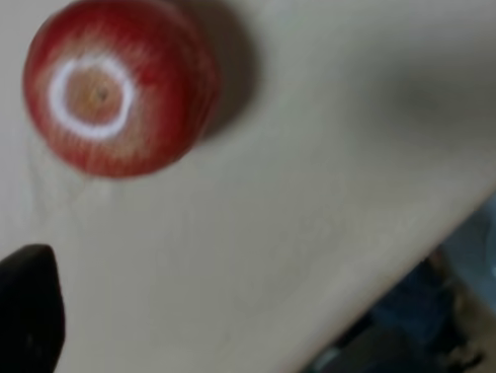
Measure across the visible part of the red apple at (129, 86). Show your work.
Real span ≈ 7.5 cm
Edges: (23, 86), (219, 86)
Apparent span = 219 - 23 = 196 px
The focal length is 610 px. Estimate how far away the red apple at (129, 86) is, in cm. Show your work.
Depth = focal length × real span / apparent span = 610 × 7.5 / 196 = 23.3 cm
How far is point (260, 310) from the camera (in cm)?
31.8
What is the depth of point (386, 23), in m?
0.286
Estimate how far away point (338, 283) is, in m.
0.313
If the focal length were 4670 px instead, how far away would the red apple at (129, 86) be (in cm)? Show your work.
Depth = focal length × real span / apparent span = 4670 × 7.5 / 196 = 178.7 cm
